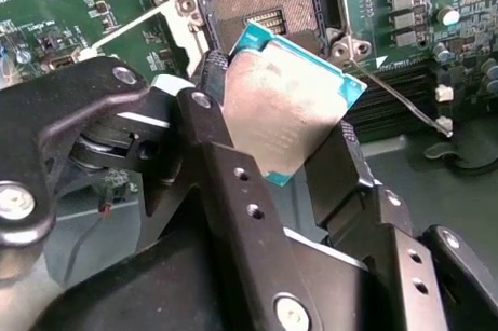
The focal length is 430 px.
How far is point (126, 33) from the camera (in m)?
0.229
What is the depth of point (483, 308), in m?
0.097
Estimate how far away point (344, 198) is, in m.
0.129
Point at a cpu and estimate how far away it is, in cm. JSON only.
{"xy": [286, 100], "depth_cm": 14.3}
